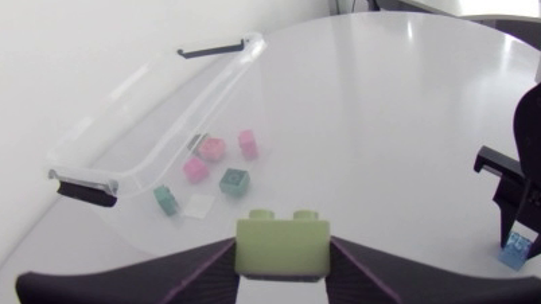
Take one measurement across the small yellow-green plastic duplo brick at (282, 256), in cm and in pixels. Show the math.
Physical size ≈ 2.0 cm
Edges: (282, 219), (282, 277)
Size in pixels = 277 - 219 = 58 px
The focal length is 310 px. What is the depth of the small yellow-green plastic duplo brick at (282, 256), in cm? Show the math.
Distance from the camera = focal length · physical size / size in pixels = 310 · 2.0 / 58 = 10.7 cm
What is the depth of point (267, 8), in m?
1.004
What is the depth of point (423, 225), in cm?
32.1
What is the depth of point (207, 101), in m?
0.272
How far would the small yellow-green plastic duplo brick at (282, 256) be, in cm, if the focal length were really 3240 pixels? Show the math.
Distance from the camera = focal length · physical size / size in pixels = 3240 · 2.0 / 58 = 111.7 cm
